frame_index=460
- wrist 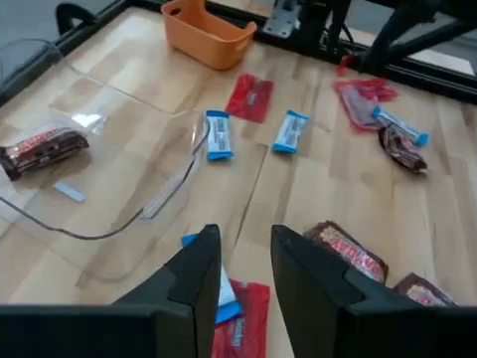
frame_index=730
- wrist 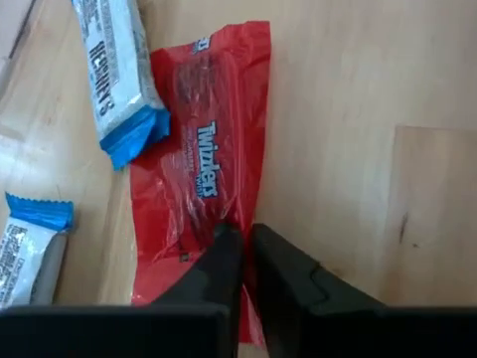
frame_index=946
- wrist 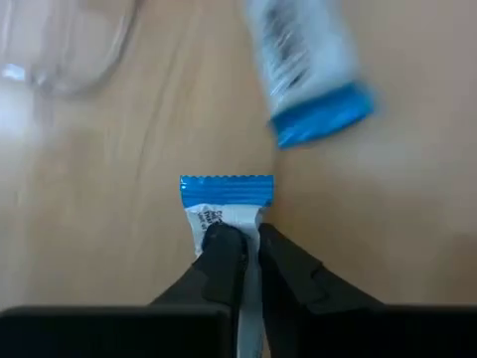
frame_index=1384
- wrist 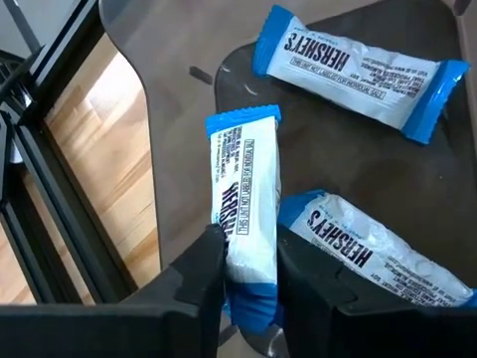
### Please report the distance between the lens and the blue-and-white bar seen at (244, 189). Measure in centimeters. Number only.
10.1

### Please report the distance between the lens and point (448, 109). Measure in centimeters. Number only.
14.6

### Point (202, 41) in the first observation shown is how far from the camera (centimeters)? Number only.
52.6

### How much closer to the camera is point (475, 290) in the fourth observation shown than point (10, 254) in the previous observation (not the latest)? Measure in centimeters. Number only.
2.1

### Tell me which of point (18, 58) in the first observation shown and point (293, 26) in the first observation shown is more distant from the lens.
point (293, 26) in the first observation shown

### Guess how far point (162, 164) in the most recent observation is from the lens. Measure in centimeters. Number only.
20.9

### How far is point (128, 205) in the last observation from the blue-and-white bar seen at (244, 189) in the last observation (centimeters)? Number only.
14.3

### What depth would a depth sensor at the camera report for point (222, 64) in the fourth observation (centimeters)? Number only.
19.2

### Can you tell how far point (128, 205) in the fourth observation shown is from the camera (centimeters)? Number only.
22.0

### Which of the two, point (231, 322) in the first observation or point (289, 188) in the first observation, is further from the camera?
point (289, 188) in the first observation

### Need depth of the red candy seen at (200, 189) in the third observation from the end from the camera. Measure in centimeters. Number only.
10.8

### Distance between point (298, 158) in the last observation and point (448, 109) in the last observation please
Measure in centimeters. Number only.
6.8

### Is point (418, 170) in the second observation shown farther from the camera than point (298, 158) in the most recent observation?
No

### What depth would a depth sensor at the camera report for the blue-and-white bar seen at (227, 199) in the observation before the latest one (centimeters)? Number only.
10.7

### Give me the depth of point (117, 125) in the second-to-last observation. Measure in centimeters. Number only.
13.9

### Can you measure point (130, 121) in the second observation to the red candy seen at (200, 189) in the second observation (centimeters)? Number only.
3.5

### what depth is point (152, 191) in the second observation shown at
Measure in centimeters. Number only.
11.6

